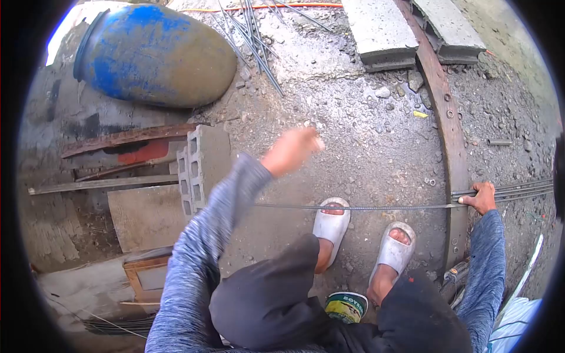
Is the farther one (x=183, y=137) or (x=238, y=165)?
(x=183, y=137)

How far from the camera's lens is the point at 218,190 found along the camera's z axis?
32.1 cm

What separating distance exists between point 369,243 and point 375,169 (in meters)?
0.26

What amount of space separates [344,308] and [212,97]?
3.689 feet

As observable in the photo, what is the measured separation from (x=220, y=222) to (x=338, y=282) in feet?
1.88

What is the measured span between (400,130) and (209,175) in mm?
782

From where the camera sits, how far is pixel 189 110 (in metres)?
1.01

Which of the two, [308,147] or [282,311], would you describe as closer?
[282,311]

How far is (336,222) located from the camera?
0.57m

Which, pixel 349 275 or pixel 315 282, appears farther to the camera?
pixel 315 282

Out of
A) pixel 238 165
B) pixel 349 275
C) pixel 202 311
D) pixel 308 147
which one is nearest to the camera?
pixel 202 311

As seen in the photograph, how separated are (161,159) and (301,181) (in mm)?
778

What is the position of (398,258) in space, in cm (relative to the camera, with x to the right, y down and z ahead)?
(33.0, 25.0, 44.9)

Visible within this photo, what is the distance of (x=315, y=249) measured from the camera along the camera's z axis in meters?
0.40

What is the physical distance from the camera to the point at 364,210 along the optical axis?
58.1 cm

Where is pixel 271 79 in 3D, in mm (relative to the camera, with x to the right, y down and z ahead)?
(-92, -434, 718)

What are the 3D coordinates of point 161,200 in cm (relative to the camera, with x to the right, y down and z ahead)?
(-74.5, 13.3, 83.3)

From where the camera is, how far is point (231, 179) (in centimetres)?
32.6

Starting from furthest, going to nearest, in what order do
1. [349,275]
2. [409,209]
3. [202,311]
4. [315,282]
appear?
1. [315,282]
2. [349,275]
3. [409,209]
4. [202,311]

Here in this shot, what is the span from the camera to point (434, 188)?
44.8 centimetres

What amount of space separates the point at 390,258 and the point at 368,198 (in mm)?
218

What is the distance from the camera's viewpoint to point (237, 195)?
31.5cm

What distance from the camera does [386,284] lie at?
0.40 meters
